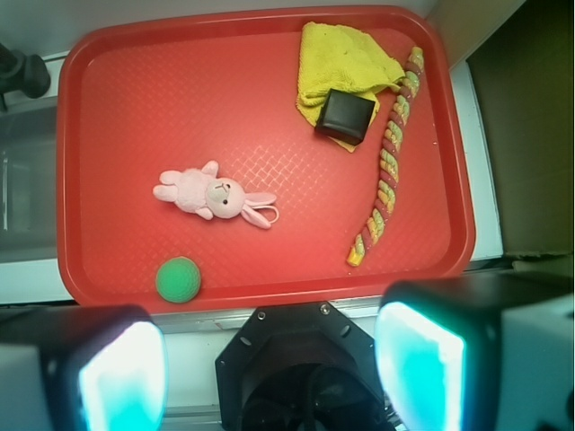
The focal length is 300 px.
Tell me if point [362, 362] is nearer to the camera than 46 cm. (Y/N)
Y

